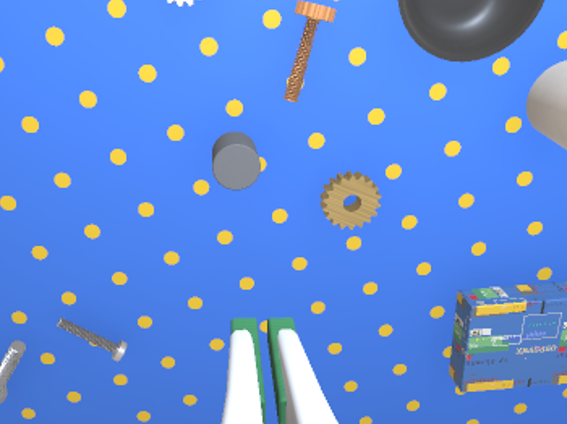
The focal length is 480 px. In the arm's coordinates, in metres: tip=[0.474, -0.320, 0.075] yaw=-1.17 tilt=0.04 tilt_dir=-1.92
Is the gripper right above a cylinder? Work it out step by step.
Cylinder: at (235, 161)
Where the gripper would land: (234, 160)
Gap right in the image ≈ 0.001 m
Gap up in the image ≈ 0.000 m
Image right, in the arm's axes = (cos(yaw), sin(yaw)) = (cos(-1.17), sin(-1.17)) = (0.390, -0.921)
Image up, in the arm's axes = (-sin(yaw), cos(yaw)) = (0.921, 0.390)
Move = gap right × image right + gap up × image up = 0.001 × (0.390, -0.921) + 0.000 × (0.921, 0.390) = (0.000, -0.001) m
Target = tip + move = (0.474, -0.320) + (0.000, -0.001) = (0.474, -0.321) m
Distance to move = √(0.000² + (-0.001)²) = 0.001 m
Lined up (within 0.02 m)? 0.001 < 0.02, so yes
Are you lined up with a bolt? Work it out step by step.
Bolt: at (305, 44)
Where the gripper would land: (234, 160)
Gap right in the image ≈ 0.045 m
Gap up in the image ≈ 0.068 m
Image right, in the arm's axes = (cos(yaw), sin(yaw)) = (cos(-1.17), sin(-1.17)) = (0.390, -0.921)
Image up, in the arm's axes = (-sin(yaw), cos(yaw)) = (0.921, 0.390)
Move = gap right × image right + gap up × image up = 0.045 × (0.390, -0.921) + 0.068 × (0.921, 0.390) = (0.080, -0.015) m
Target = tip + move = (0.474, -0.320) + (0.080, -0.015) = (0.554, -0.335) m
Distance to move = √(0.080² + (-0.015)²) = 0.081 m
Lined up (within 0.02 m)? 0.081 ≥ 0.02, so no
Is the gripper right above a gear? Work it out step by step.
Gear: at (355, 209)
Where the gripper would land: (234, 160)
Gap right in the image ≈ 0.087 m
Gap up in the image ≈ -0.047 m
Image right, in the arm's axes = (cos(yaw), sin(yaw)) = (cos(-1.17), sin(-1.17)) = (0.390, -0.921)
Image up, in the arm's axes = (-sin(yaw), cos(yaw)) = (0.921, 0.390)
Move = gap right × image right + gap up × image up = 0.087 × (0.390, -0.921) + (-0.047) × (0.921, 0.390) = (-0.009, -0.098) m
Target = tip + move = (0.474, -0.320) + (-0.009, -0.098) = (0.465, -0.418) m
Distance to move = √((-0.009)² + (-0.098)²) = 0.098 m
Lined up (within 0.02 m)? 0.098 ≥ 0.02, so no
